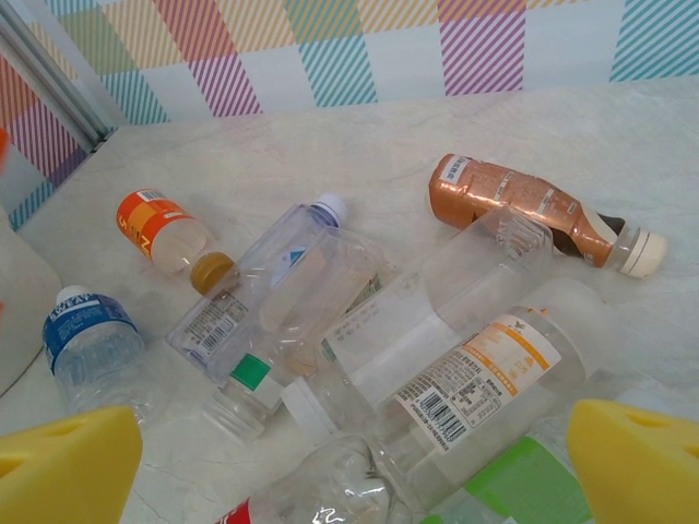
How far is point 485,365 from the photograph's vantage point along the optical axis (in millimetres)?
230

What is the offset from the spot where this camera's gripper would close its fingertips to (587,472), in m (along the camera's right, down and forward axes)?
(0.048, 0.008, -0.006)

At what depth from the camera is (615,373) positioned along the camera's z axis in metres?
0.264

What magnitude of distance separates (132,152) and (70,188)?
10.1 cm

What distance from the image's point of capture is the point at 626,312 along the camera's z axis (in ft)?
0.941

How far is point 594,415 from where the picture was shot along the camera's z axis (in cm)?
8.4

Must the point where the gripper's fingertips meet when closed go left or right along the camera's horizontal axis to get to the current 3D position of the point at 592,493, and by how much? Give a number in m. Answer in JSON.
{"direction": "right", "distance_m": 0.048}

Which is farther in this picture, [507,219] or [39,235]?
[39,235]

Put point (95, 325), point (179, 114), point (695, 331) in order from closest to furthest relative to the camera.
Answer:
point (695, 331), point (95, 325), point (179, 114)

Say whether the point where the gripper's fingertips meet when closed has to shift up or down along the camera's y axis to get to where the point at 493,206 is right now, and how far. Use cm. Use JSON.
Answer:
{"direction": "up", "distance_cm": 7.6}

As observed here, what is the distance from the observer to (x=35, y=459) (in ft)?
0.223

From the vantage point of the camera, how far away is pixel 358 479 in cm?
22.2

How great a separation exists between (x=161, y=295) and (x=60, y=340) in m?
0.103

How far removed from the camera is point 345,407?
246 millimetres

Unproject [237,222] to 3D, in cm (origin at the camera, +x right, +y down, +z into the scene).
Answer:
(-11.4, -4.4, 46.0)

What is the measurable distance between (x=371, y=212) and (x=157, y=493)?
0.286 m

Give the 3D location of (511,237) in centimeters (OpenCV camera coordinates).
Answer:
(11.4, -1.8, 29.2)

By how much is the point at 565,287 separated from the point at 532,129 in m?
0.240

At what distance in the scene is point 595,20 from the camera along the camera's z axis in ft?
1.383

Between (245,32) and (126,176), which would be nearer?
(245,32)

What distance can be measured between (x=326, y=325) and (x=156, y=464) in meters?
0.160

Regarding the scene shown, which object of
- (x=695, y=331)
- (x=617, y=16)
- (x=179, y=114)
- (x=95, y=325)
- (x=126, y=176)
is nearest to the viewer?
(x=695, y=331)

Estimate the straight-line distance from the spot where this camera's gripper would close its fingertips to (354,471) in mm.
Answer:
152

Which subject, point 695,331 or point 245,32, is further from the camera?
point 245,32

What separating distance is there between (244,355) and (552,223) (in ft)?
0.761

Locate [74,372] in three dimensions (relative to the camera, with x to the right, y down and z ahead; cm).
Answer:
(-20.5, 8.3, 32.3)

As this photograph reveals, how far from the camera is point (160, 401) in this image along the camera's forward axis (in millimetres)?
339
